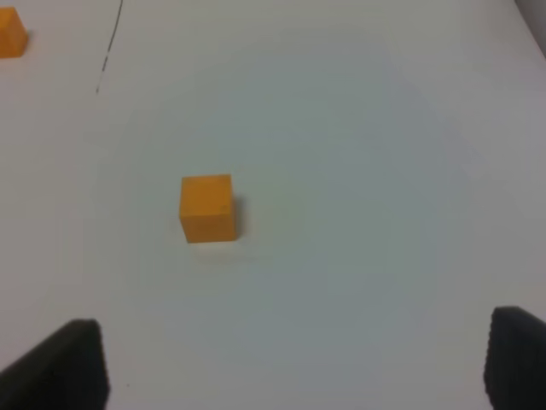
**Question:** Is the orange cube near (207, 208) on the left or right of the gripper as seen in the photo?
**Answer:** left

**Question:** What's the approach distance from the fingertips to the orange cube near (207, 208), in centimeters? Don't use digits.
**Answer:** twenty-five centimetres

